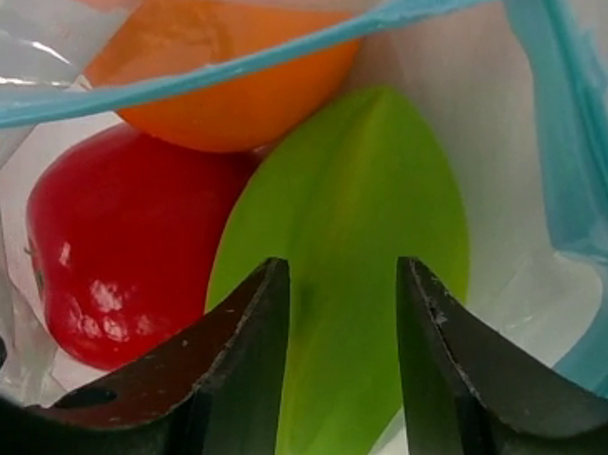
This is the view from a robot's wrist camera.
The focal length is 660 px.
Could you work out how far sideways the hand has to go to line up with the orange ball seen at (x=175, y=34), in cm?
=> left by 3.7 centimetres
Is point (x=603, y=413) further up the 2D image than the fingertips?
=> no
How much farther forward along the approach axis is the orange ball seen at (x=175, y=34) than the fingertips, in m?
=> roughly 0.038 metres
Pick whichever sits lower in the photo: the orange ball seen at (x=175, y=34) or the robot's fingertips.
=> the robot's fingertips
